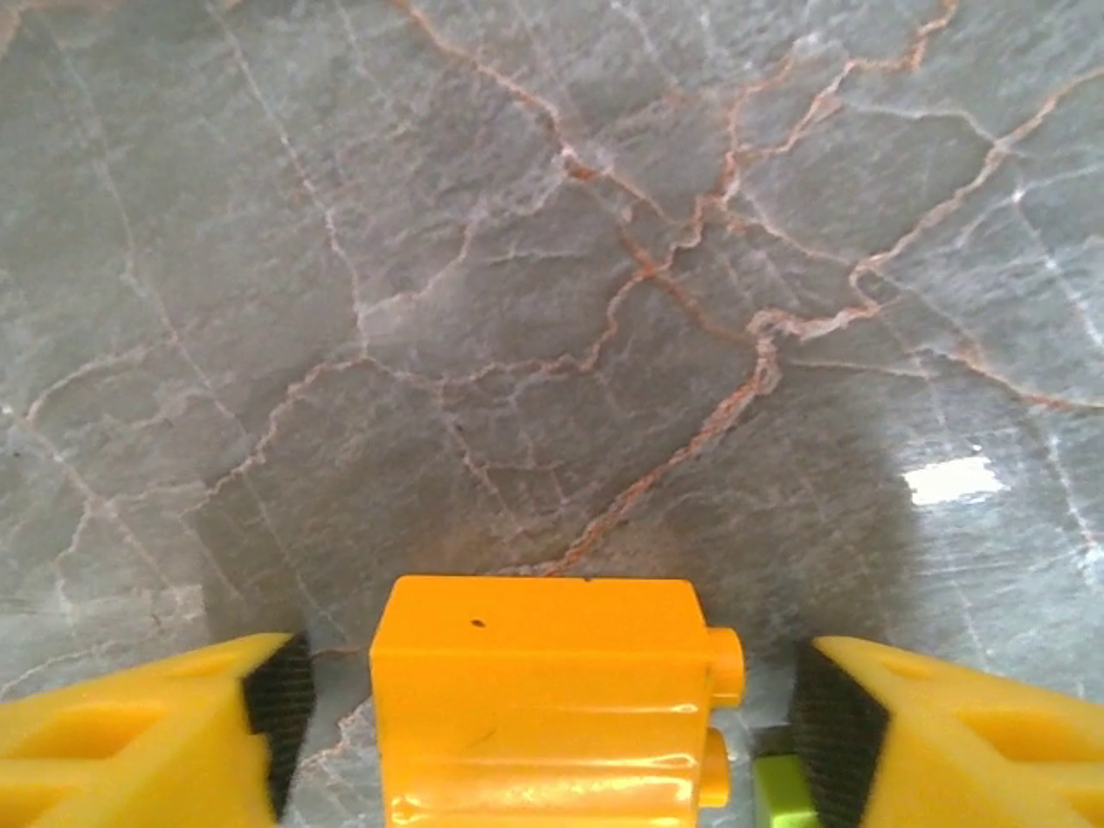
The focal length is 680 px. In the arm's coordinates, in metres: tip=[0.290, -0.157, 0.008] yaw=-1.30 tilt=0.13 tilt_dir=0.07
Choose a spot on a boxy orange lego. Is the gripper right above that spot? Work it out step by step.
Boxy orange lego: at (552, 708)
Where the gripper would land: (552, 666)
Gap right in the image ≈ -0.001 m
Gap up in the image ≈ 0.009 m, after correcting for the viewing angle (in raw pixels, the point is below the landing spot)
Image right, in the arm's axes = (cos(yaw), sin(yaw)) = (cos(-1.30), sin(-1.30)) = (0.267, -0.964)
Image up, in the arm's axes = (-sin(yaw), cos(yaw)) = (0.964, 0.267)
Move = gap right × image right + gap up × image up = -0.001 × (0.267, -0.964) + 0.009 × (0.964, 0.267) = (0.008, 0.003) m
Goal = tip + move = (0.290, -0.157) + (0.008, 0.003) = (0.298, -0.154) m
Length of the move = √(0.008² + 0.003²) = 0.009 m
Lined up (within 0.02 m)? 0.009 < 0.02, so yes
